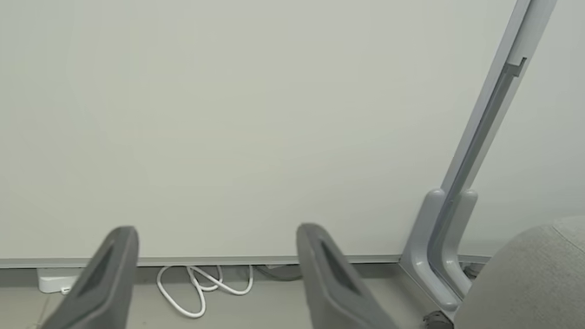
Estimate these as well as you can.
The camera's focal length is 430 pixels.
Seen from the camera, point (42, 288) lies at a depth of 27.9 in.
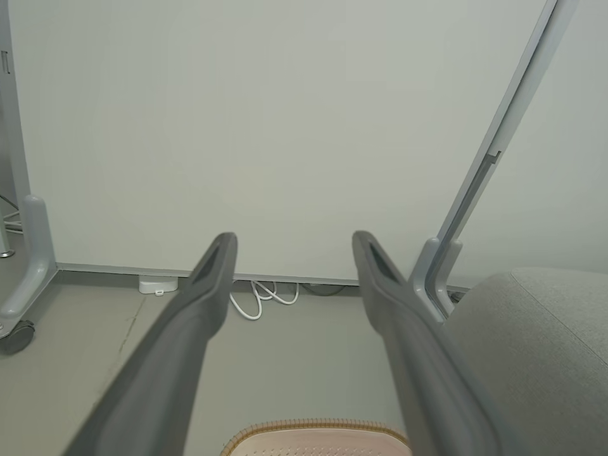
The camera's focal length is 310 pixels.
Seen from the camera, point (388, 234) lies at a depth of 32.3 in.
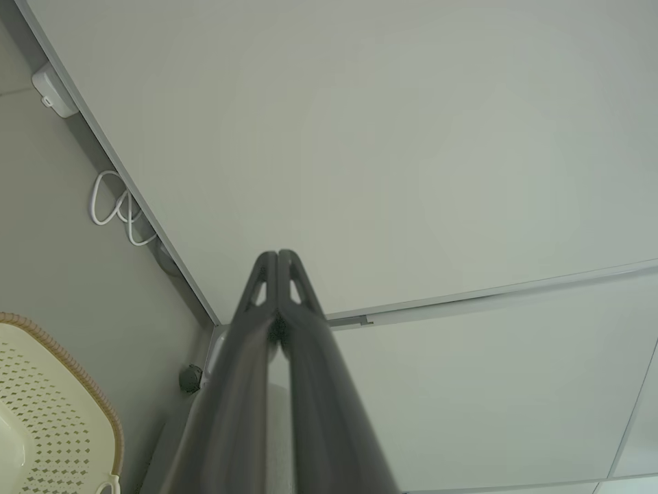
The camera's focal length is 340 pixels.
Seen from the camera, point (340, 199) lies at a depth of 28.6 in.
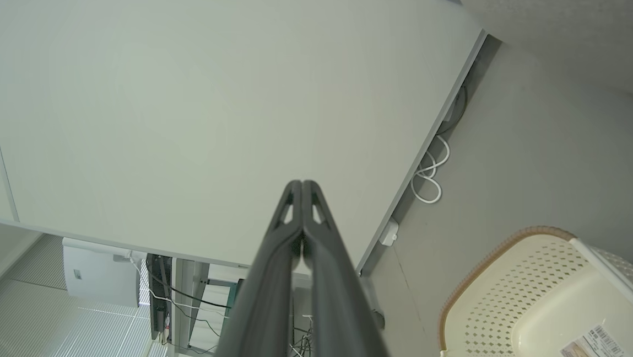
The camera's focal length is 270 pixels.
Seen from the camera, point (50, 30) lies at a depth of 21.2 in.
